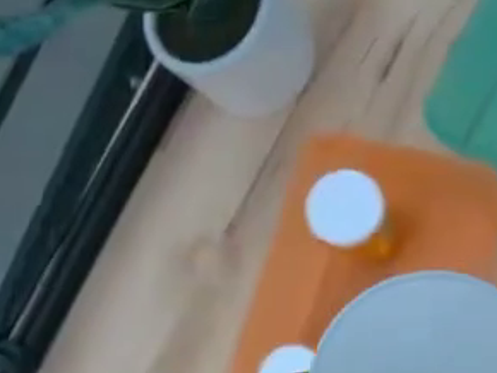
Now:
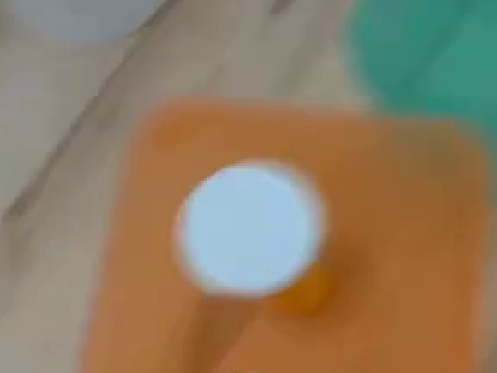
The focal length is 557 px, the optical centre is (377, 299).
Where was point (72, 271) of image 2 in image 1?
[266, 267]
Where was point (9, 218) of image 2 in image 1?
[225, 236]
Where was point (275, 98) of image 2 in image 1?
[384, 141]
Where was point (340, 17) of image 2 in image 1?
[425, 78]
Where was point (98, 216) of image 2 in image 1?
[279, 231]
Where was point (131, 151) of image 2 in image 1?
[295, 186]
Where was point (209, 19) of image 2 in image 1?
[337, 90]
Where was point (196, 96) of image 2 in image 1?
[333, 145]
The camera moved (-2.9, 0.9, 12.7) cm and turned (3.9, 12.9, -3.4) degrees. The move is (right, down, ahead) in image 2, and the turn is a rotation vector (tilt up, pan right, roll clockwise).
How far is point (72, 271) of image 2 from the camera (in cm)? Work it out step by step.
In image 1: (266, 267)
Lens distortion: small
Without the rotation = (266, 267) rotated by (-3.9, -12.9, 3.4) degrees = (129, 293)
Parallax in x = 129 - 72 = 57 px
Pixels from centre = 129 - 377 = -248 px
Depth = (focal length * move right - pixels from centre * move ahead) / parallax = (557 * (-2.9) - (-248) * 12.7) / 57 = (-1615.3 - (-3149.6)) / 57 = 1534.3 / 57 = 26.9 cm
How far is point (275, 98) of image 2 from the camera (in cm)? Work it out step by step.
In image 1: (384, 141)
Lens distortion: small
Without the rotation = (384, 141) rotated by (-3.9, -12.9, 3.4) degrees = (266, 175)
Parallax in y = 175 - 98 = 77 px
Pixels from centre = 175 - 299 = -124 px
Depth = (focal length * move down - pixels from centre * move ahead) / parallax = (557 * 0.9 - (-124) * 12.7) / 77 = (501.3 - (-1574.8)) / 77 = 2076.1 / 77 = 27.0 cm
